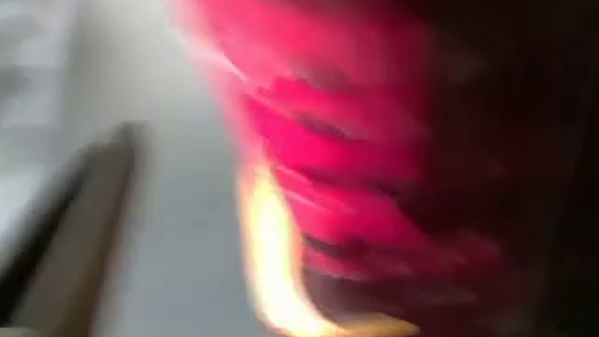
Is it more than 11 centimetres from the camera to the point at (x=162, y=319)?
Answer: yes
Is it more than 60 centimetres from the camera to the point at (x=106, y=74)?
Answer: no
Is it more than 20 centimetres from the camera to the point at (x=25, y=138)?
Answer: yes
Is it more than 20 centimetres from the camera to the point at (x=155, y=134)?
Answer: yes
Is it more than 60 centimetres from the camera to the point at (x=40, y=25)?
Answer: no
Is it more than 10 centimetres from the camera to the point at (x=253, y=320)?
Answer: yes
